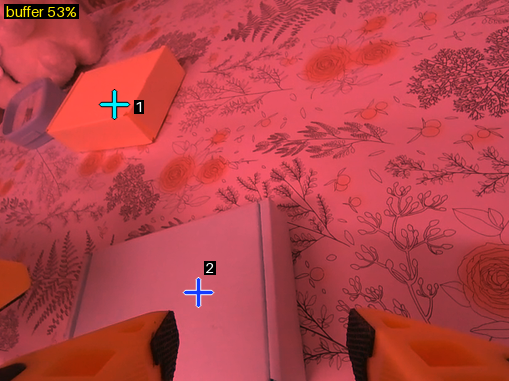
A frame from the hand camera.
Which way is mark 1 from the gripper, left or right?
left
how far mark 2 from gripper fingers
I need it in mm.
102
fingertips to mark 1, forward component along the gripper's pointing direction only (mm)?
285
